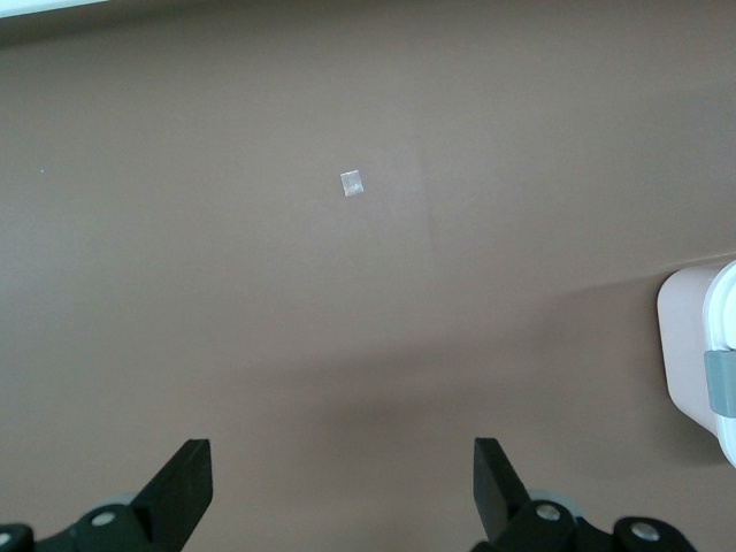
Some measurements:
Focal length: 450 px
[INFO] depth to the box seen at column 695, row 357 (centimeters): 49.1
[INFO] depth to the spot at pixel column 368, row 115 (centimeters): 56.6
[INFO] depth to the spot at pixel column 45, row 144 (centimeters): 58.2
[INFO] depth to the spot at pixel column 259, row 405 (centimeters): 60.1
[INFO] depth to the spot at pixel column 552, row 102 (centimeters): 55.7
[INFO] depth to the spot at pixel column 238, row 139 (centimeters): 57.5
